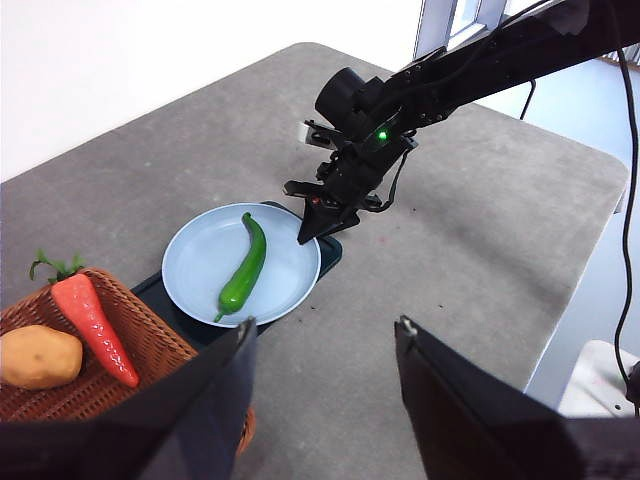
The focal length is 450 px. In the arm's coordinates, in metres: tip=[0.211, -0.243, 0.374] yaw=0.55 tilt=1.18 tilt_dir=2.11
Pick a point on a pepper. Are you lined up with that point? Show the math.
Pepper: pixel (234, 294)
Spot straight below the gripper: below the picture
Gap right in the picture ~ -0.105 m
Gap up in the picture ~ 0.280 m
Picture right, in the arm's axes = (cos(yaw), sin(yaw)) = (cos(0.55), sin(0.55)) = (0.853, 0.523)
Picture up, in the arm's axes = (-sin(yaw), cos(yaw)) = (-0.523, 0.853)
Move = gap right * picture right + gap up * picture up = -0.105 * (0.853, 0.523) + 0.280 * (-0.523, 0.853) = (-0.236, 0.184) m
New position = tip + move = (0.211, -0.243) + (-0.236, 0.184) = (-0.025, -0.059) m
Length of the move = sqrt((-0.236)**2 + 0.184**2) = 0.299 m
Lined up (within 0.02 m)? 0.299 >= 0.02, so no
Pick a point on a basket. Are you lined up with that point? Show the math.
Basket: pixel (156, 349)
Spot straight below the gripper: below the picture
Gap right in the picture ~ -0.170 m
Gap up in the picture ~ 0.191 m
Picture right, in the arm's axes = (cos(yaw), sin(yaw)) = (cos(0.55), sin(0.55)) = (0.853, 0.523)
Picture up, in the arm's axes = (-sin(yaw), cos(yaw)) = (-0.523, 0.853)
Move = gap right * picture right + gap up * picture up = -0.170 * (0.853, 0.523) + 0.191 * (-0.523, 0.853) = (-0.245, 0.074) m
New position = tip + move = (0.211, -0.243) + (-0.245, 0.074) = (-0.034, -0.169) m
Length of the move = sqrt((-0.245)**2 + 0.074**2) = 0.256 m
Lined up (within 0.02 m)? 0.256 >= 0.02, so no
